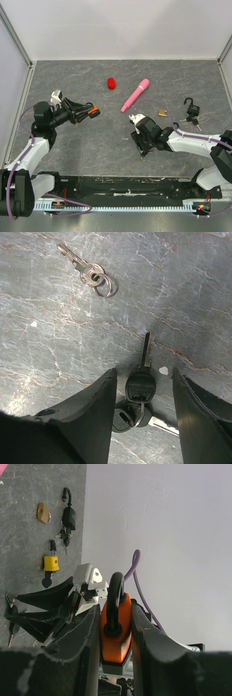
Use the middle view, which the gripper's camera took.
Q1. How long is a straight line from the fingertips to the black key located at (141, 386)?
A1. 1.1 cm

